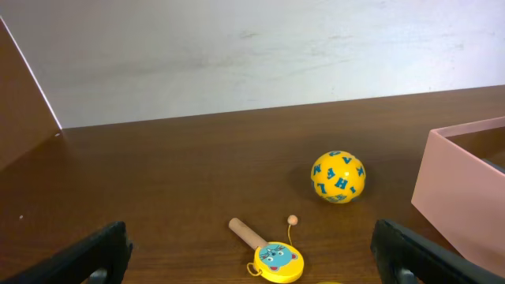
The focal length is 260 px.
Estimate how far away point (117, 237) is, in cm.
8.7
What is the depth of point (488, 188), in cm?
21.5
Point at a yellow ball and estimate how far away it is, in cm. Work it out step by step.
Pixel: (337, 174)
Edges: (311, 177), (365, 177)
Size in pixels = 365 - 311 = 54 px
Physical size ~ 6.7 cm
Distance = focal length * physical size / size in pixels = 260 * 6.7 / 54 = 32.3 cm
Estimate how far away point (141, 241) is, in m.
0.325
